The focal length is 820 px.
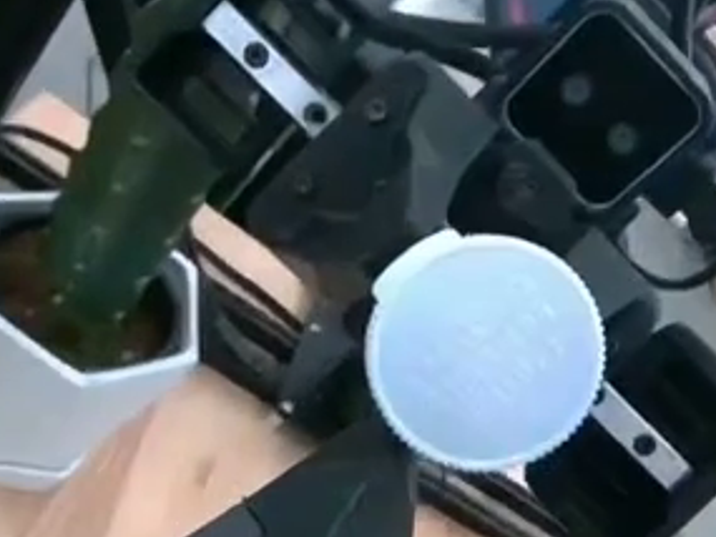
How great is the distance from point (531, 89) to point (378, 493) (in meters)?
0.158

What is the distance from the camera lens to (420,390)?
0.092m

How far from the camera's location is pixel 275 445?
2.261 ft

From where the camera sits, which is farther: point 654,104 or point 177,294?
point 177,294

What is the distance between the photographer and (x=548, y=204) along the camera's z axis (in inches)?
8.65

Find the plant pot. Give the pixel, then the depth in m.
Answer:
(48, 342), 0.457 m

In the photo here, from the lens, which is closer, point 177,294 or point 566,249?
point 566,249

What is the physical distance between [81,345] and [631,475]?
0.331m

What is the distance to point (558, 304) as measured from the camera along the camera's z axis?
90mm

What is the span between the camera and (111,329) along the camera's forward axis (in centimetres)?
47.5

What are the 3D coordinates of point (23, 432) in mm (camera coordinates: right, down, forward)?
(-183, 92, 491)

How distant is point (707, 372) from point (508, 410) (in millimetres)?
142

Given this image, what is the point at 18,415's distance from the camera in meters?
0.477

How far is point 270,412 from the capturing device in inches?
27.85

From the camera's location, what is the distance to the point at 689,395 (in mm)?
215

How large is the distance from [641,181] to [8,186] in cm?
55.4

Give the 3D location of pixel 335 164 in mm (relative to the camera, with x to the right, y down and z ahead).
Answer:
(-5, -25, 201)

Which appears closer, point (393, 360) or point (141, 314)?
point (393, 360)
